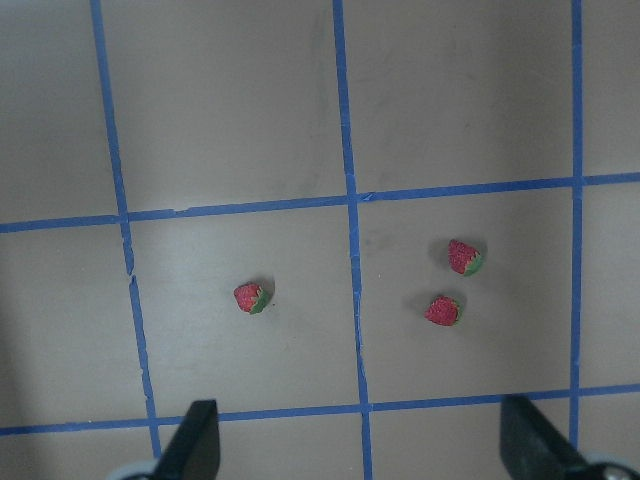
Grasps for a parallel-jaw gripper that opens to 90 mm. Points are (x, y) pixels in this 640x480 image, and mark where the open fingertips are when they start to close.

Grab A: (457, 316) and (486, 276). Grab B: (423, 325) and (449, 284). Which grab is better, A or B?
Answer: B

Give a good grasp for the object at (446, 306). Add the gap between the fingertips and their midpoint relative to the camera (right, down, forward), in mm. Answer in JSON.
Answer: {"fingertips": [[439, 328], [440, 285]], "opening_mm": 48, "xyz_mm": [128, 71, 500]}

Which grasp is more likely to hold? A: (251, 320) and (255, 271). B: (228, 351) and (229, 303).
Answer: A

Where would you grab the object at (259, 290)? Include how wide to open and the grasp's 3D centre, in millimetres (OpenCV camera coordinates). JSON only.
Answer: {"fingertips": [[227, 283], [274, 308]], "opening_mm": 57, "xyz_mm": [-75, 59, 500]}

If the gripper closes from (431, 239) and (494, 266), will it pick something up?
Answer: Yes

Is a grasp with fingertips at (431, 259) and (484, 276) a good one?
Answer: Yes

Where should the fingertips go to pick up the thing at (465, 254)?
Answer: [[447, 277], [475, 237]]

